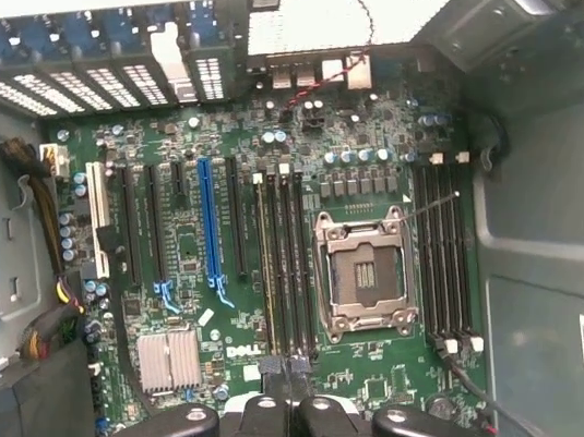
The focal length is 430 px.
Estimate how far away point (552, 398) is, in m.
0.273
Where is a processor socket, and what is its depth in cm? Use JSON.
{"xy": [364, 284], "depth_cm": 33.7}
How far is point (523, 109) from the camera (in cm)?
27.8
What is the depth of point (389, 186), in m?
0.332
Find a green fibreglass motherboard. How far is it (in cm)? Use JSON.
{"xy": [264, 223], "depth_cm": 33.3}
